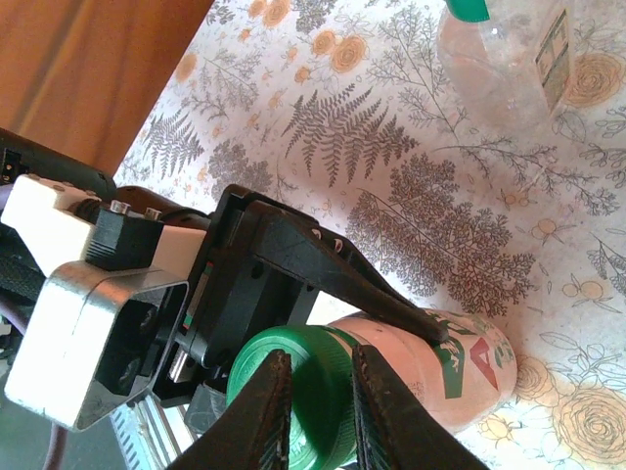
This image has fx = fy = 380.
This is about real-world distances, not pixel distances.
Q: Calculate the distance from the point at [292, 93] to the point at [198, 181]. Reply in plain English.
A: They're about 16.5 cm apart.
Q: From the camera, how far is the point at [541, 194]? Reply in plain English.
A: Around 25.9 cm.
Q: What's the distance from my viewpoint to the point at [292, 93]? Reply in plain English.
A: I'd estimate 42.0 cm.
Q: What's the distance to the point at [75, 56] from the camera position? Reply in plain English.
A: It's about 55.0 cm away.
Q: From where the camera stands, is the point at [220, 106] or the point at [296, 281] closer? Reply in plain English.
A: The point at [296, 281] is the nearer one.
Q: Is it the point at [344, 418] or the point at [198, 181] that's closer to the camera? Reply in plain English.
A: It's the point at [344, 418].
